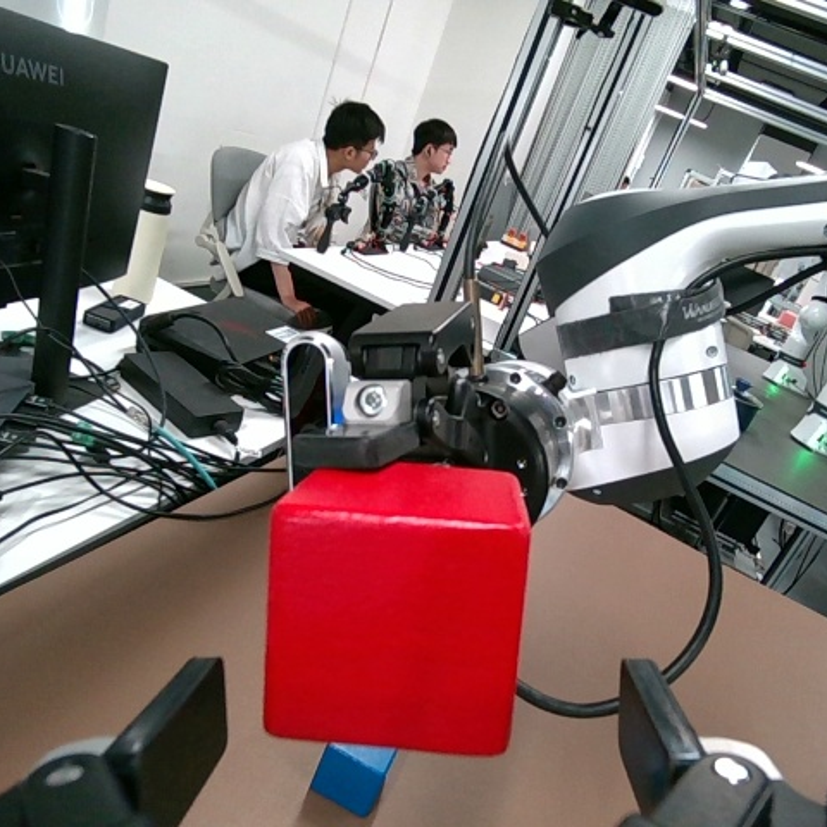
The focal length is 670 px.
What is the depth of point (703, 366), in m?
0.372
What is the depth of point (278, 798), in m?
0.497
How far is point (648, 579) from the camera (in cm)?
103.3
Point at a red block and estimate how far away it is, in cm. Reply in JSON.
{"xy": [397, 603], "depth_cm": 18.7}
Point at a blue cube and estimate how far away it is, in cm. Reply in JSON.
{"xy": [354, 776], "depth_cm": 49.8}
